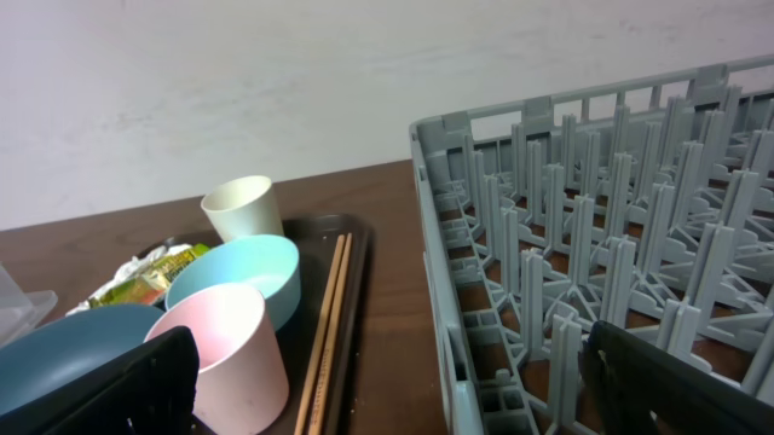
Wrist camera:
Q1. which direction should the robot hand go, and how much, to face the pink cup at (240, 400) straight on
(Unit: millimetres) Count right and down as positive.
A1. [-85, 123]

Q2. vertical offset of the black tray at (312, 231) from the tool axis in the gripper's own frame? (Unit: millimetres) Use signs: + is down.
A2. 144

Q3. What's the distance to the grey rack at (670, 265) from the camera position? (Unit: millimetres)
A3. 309

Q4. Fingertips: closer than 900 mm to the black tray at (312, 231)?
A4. Yes

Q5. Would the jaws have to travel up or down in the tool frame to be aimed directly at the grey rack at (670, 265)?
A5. down

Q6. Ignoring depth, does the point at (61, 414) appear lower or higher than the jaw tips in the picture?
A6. Lower

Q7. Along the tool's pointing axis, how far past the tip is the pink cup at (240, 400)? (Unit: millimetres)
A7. 91

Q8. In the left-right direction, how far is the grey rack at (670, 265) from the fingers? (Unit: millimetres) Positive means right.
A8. 227

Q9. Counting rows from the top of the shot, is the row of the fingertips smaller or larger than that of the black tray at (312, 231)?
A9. Larger

